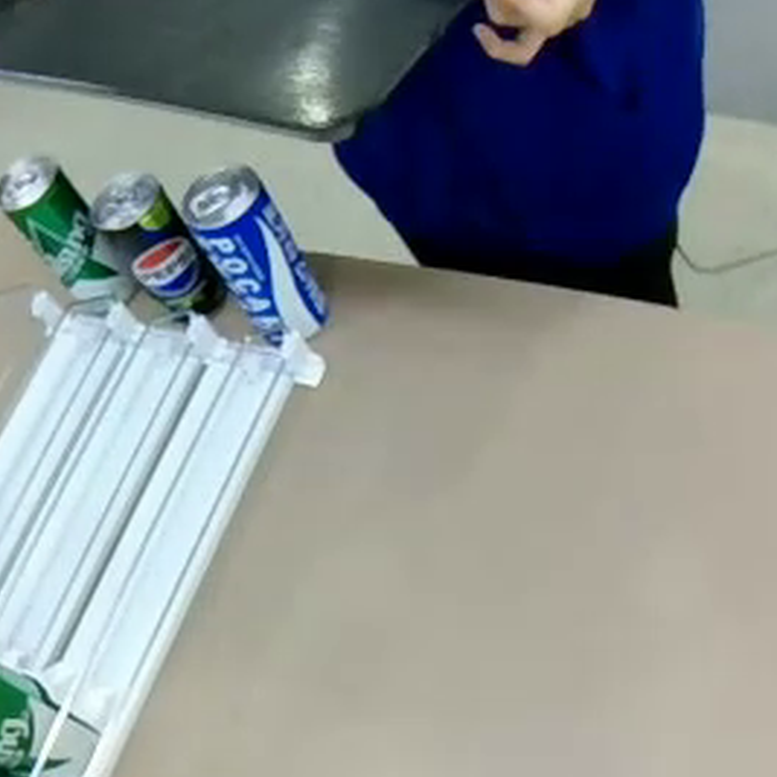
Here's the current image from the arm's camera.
The camera depth at the rack at pixel 68,531 is 71 cm.
To fit around the can at pixel 231,210, the fingers should spread 5 cm.
The can at pixel 231,210 lies at roughly 62 cm from the camera.
The estimated depth of the blue hoodie from the camera is 79 cm.
